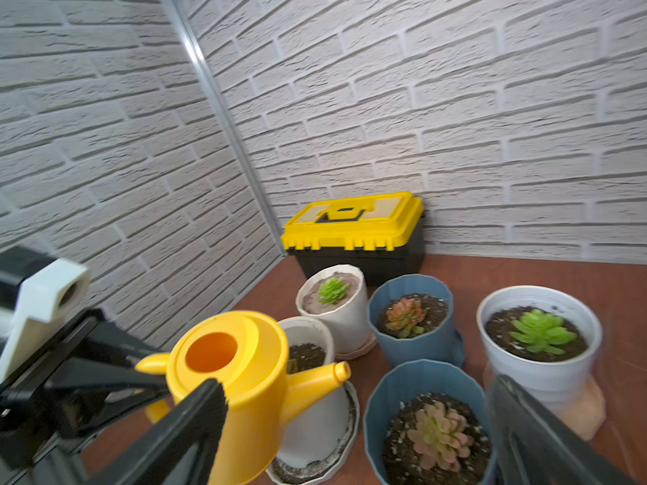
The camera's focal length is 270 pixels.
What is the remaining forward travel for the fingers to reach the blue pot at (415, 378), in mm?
About 181 millimeters, forward only.
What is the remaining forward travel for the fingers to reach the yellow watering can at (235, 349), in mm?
About 93 millimeters, forward only.
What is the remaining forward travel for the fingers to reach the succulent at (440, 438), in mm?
About 106 millimeters, forward only.
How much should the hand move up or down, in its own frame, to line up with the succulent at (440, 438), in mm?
In the tool frame, the vertical correction needed to align with the succulent at (440, 438) is 216 millimeters down.
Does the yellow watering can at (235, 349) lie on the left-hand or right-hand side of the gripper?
That's left.
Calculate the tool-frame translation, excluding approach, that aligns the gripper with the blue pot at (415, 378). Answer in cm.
The in-plane displacement from the gripper axis to the blue pot at (415, 378) amounts to 7.5 centimeters to the right and 22.5 centimeters down.
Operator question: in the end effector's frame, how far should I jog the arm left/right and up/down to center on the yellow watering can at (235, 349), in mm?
Move the gripper 98 millimeters to the left and 82 millimeters down.
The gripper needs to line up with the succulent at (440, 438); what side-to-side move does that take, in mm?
86 millimeters to the right, more or less.
